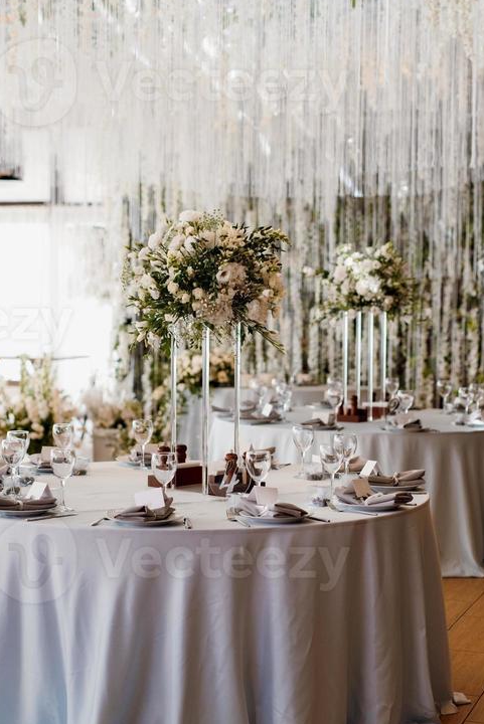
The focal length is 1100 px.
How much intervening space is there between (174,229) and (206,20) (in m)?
2.93

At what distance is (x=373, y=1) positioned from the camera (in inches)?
263

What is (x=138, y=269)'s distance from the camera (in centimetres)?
371

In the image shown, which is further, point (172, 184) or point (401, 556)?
point (172, 184)

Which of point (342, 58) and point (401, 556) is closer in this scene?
point (401, 556)

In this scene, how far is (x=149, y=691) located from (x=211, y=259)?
54.0 inches

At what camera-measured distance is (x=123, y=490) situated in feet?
12.3

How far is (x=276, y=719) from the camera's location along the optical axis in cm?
303

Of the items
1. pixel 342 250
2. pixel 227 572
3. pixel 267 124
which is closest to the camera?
pixel 227 572

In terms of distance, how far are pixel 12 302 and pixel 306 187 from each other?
562 cm

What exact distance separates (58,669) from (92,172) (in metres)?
5.90

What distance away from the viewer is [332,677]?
312cm

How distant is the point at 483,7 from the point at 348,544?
4774 mm

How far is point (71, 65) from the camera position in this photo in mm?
7299

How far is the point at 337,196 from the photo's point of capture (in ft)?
30.8

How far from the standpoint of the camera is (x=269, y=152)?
314 inches

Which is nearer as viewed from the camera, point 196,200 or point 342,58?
point 342,58

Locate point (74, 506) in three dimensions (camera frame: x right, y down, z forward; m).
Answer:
(-0.52, 0.45, 3.41)

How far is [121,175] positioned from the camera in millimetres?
8305

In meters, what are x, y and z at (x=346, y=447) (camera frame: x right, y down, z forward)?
(0.34, 0.28, 3.57)

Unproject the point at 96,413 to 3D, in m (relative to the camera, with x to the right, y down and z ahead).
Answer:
(-1.09, 0.39, 8.16)

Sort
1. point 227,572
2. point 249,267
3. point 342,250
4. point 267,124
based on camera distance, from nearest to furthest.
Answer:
point 227,572 < point 249,267 < point 342,250 < point 267,124

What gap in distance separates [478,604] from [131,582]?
2.56 meters
